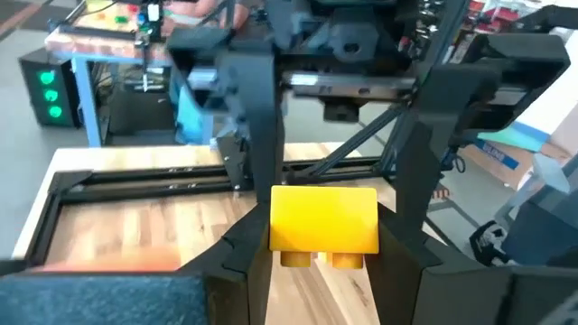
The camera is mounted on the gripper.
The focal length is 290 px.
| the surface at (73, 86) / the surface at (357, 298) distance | 266 cm |
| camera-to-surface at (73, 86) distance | 225 cm |
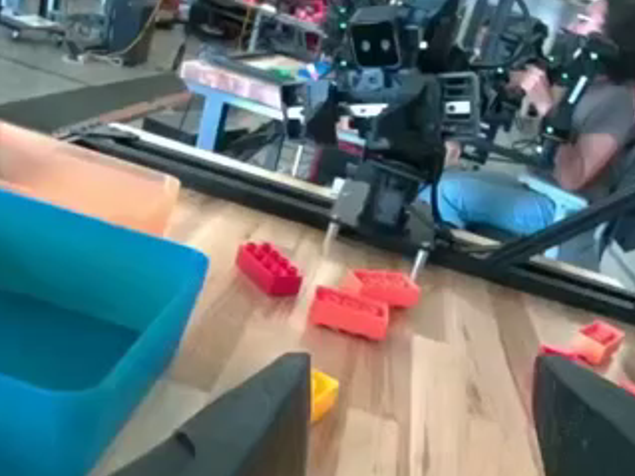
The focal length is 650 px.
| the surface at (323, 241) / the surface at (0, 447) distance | 48 cm |
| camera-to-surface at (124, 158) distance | 78 cm |
